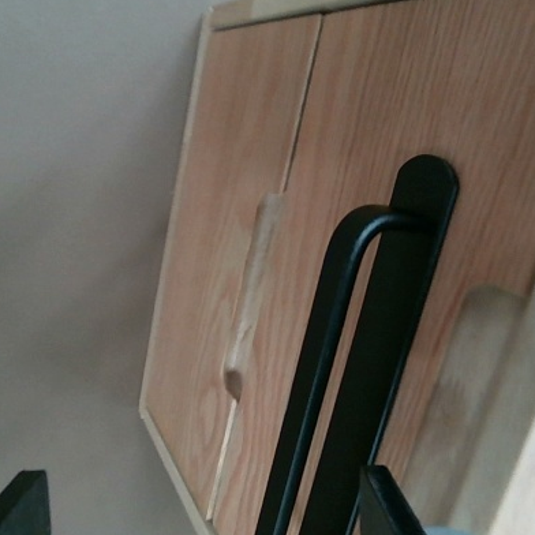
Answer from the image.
the handle at (414, 223) separation from fingertips: 10.8 centimetres
